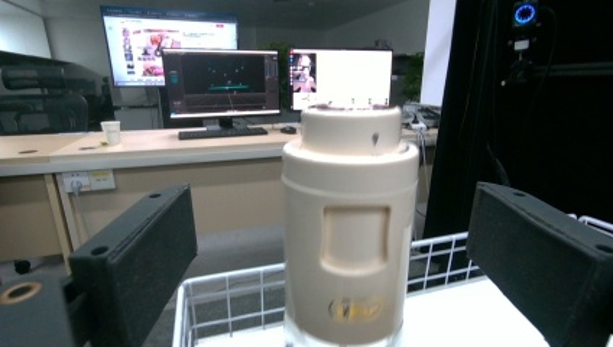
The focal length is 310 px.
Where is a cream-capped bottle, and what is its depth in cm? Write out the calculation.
Location: (349, 217)
Edge pixels: (285, 227), (411, 227)
Size in pixels = 411 - 285 = 126 px
Physical size ~ 3.9 cm
Distance from the camera = focal length * physical size / size in pixels = 310 * 3.9 / 126 = 9.6 cm
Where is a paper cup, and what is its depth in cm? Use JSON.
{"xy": [110, 132], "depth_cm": 133.3}
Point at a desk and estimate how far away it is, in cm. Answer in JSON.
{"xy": [145, 148], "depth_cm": 128.5}
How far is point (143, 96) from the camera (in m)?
3.954
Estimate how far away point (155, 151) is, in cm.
126.3
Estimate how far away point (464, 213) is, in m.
1.358
